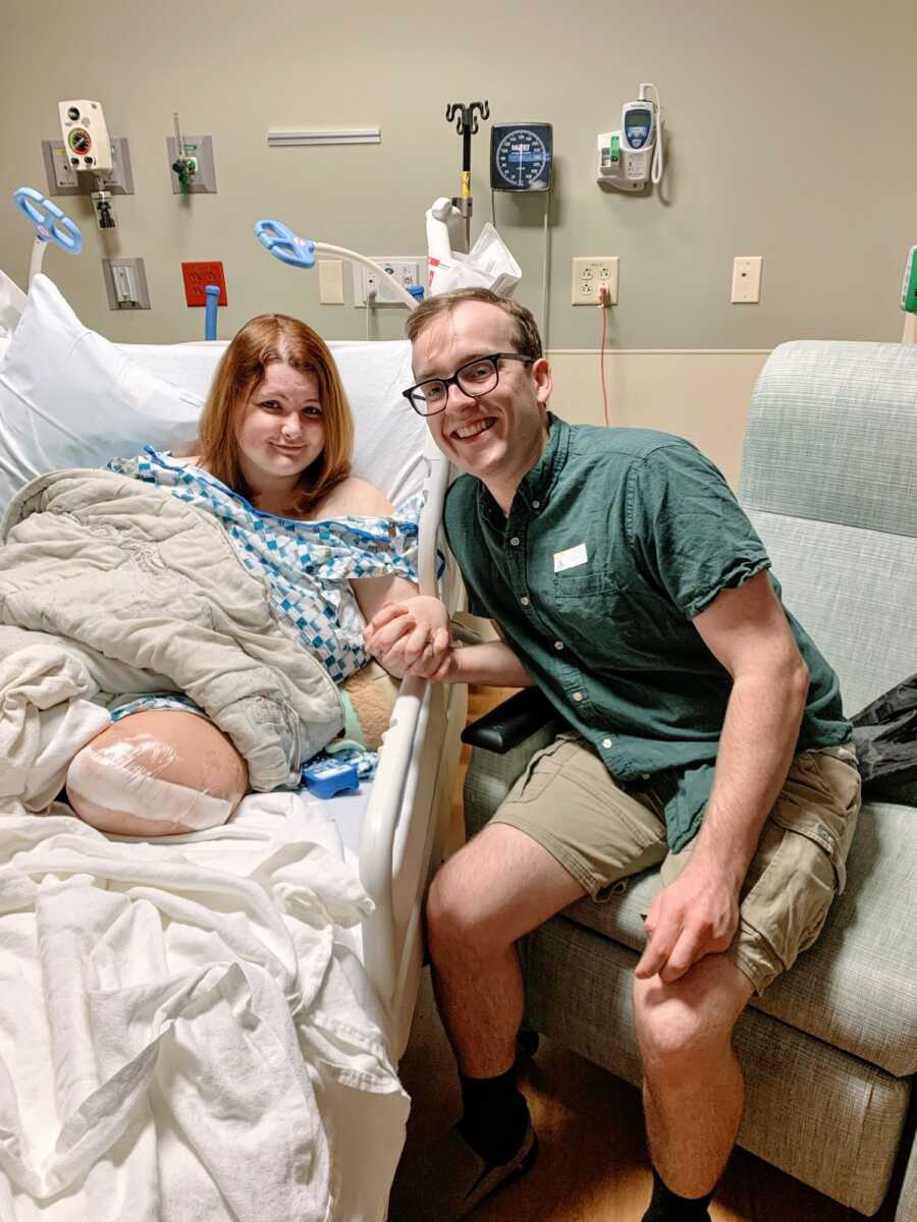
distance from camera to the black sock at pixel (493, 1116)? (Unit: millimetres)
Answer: About 1454 millimetres from the camera.
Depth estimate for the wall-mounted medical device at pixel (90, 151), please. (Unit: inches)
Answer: 98.8 inches.
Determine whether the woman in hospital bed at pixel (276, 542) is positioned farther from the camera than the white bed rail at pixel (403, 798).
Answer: yes
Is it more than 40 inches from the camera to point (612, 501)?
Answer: yes
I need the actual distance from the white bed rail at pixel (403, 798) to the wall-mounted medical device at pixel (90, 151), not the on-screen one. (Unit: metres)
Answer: My estimate is 1.722 metres.
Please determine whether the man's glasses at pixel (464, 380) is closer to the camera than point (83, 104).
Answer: yes
